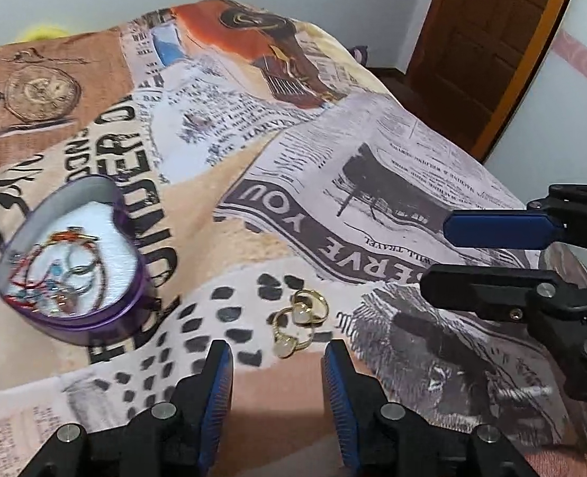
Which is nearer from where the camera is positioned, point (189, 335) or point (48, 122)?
point (189, 335)

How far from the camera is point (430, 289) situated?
11.6 cm

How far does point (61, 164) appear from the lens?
0.21 m

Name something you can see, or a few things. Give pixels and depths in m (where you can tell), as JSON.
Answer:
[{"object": "wooden door", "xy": [491, 23]}, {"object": "purple heart-shaped tin", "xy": [81, 266], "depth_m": 0.153}]

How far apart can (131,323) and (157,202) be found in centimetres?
9.5

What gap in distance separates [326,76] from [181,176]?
0.38 metres

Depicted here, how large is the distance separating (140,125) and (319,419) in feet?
0.91

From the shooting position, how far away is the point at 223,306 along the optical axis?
0.460 ft

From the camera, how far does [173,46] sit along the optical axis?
528 mm

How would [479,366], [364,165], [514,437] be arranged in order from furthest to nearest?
[364,165] → [479,366] → [514,437]

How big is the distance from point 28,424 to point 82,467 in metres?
0.12

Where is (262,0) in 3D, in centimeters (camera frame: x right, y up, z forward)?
(-12.6, 110.8, 120.4)

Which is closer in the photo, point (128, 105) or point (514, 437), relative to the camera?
point (514, 437)

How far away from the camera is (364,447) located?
0.07 meters

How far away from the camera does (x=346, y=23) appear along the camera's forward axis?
5.026 ft

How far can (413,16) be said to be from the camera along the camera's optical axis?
167.5 cm

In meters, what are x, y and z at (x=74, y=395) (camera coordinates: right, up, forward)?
(-0.116, -0.080, 0.128)

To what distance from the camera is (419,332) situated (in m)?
0.14
